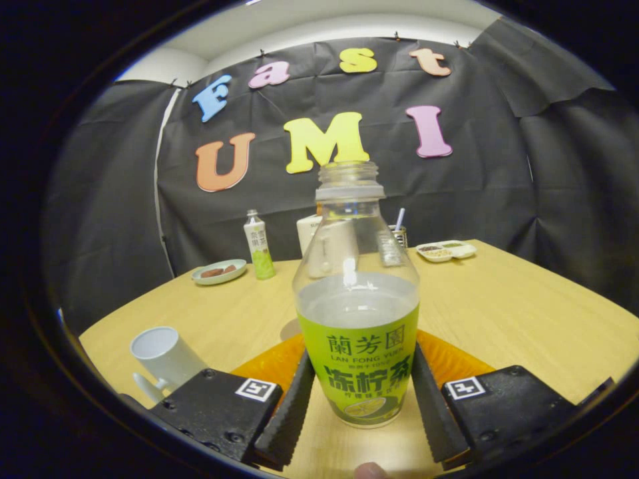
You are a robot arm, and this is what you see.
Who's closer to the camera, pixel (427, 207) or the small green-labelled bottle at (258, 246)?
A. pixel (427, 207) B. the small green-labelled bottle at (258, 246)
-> B. the small green-labelled bottle at (258, 246)
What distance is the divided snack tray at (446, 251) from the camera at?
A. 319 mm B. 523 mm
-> B. 523 mm
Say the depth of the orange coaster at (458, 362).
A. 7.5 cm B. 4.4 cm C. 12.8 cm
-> A. 7.5 cm
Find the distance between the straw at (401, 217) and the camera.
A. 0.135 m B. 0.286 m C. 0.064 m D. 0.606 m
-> D. 0.606 m
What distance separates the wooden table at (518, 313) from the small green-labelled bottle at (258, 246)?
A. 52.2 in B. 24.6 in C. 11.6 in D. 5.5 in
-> B. 24.6 in
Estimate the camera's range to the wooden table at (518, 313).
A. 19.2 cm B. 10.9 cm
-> A. 19.2 cm
